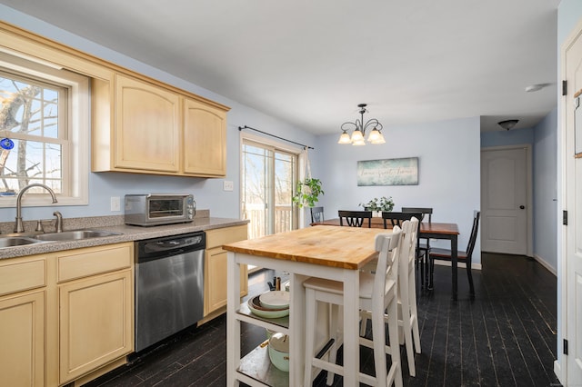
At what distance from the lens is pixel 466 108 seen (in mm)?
4035

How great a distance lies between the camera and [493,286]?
11.7 ft

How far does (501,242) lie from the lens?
5.50m

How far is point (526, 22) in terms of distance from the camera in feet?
6.62

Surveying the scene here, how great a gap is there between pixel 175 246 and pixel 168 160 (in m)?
0.82

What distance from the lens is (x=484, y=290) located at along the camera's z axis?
11.2 ft

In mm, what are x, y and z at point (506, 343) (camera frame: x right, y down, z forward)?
(1695, 1181, 2215)

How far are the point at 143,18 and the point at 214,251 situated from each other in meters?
1.89

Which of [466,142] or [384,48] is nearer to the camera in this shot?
[384,48]

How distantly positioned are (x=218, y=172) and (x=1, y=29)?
1.85 metres

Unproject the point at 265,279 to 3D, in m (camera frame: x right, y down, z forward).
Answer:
(-0.35, 1.17, 3.84)

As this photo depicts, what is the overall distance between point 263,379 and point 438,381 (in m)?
1.11

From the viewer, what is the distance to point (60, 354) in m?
1.59

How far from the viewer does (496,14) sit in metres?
1.94

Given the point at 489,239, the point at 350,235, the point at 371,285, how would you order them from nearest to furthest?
the point at 371,285, the point at 350,235, the point at 489,239

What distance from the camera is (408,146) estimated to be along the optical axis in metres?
4.98

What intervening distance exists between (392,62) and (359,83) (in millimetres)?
525

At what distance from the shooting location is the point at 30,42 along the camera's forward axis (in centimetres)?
169

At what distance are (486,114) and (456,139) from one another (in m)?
0.52

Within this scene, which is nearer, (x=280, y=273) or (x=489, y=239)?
(x=280, y=273)

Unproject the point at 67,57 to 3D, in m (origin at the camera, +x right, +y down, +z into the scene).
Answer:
(-1.47, -0.90, 1.86)

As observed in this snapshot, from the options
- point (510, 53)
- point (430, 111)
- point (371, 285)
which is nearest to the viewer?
point (371, 285)

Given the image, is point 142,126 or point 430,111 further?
point 430,111
